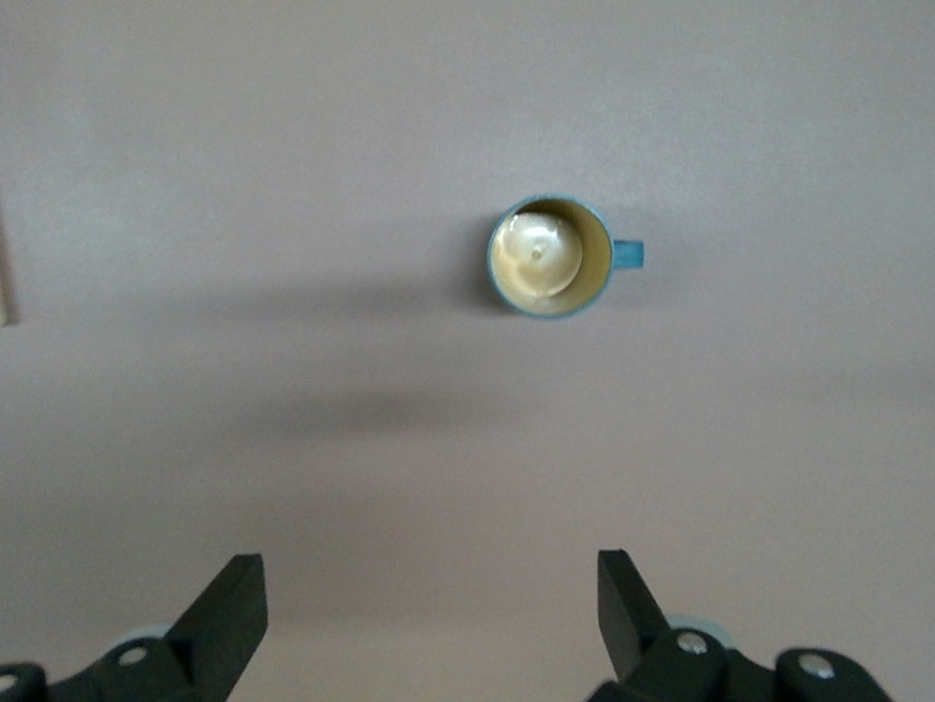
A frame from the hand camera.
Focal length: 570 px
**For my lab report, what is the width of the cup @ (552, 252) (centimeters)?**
Approximately 9.6 cm.

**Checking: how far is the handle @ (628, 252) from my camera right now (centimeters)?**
Approximately 42.7 cm.

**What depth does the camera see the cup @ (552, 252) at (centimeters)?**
Approximately 46.2 cm.

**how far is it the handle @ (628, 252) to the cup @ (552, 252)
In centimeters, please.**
Approximately 6.3 cm.

